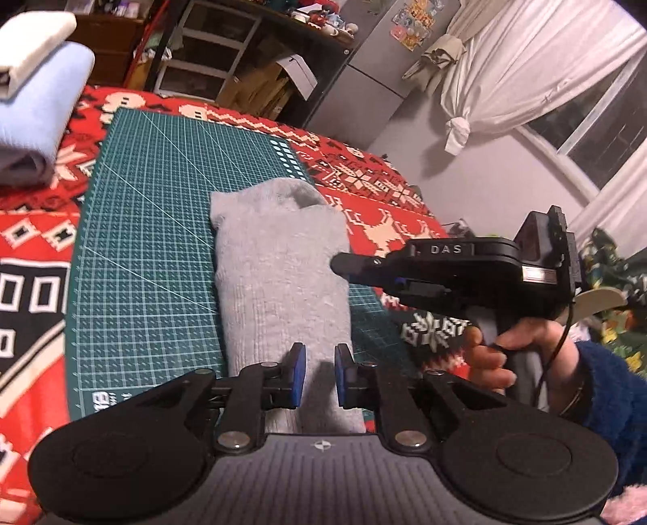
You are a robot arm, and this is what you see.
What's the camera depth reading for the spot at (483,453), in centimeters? 5 centimetres
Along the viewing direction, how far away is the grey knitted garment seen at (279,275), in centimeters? 22 centimetres
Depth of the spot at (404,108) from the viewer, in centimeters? 174 centimetres
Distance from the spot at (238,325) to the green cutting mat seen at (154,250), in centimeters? 10 centimetres
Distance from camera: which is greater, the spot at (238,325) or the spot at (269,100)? The spot at (269,100)
